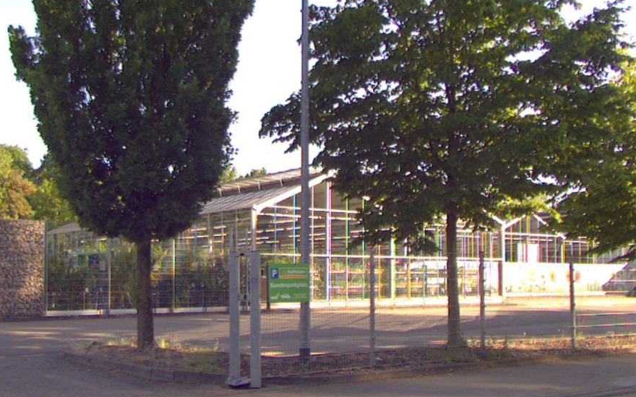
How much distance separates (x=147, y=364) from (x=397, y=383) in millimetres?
3450

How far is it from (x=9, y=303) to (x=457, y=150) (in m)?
15.0

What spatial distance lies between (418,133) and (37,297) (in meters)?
13.6

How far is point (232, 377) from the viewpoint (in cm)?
875

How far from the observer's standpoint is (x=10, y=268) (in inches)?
809

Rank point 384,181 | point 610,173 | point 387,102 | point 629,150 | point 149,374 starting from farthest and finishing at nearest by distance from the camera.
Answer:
point 629,150 → point 610,173 → point 384,181 → point 387,102 → point 149,374

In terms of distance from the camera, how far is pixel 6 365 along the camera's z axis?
955 cm

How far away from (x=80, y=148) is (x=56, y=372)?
3.87m

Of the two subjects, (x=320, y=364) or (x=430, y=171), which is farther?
(x=430, y=171)

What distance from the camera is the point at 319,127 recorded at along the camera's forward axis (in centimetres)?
1247

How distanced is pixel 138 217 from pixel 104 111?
5.79ft

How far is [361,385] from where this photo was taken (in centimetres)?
874

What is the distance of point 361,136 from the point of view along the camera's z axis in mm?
11757

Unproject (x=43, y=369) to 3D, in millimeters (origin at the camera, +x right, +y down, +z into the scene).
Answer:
(-3725, 2231, 9096)

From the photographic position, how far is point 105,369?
9548mm

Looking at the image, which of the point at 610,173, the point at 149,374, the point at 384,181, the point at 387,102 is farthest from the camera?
the point at 610,173

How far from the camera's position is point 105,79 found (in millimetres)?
11584

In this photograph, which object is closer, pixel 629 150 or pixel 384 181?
pixel 384 181

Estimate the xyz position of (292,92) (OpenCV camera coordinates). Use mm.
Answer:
(-498, -1775, 12746)

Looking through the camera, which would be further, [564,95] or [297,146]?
[564,95]

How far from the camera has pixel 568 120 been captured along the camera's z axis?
11.7 m

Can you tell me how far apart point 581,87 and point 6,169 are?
5545 cm

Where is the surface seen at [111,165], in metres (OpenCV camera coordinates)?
(-3.32, -0.53, 11.16)
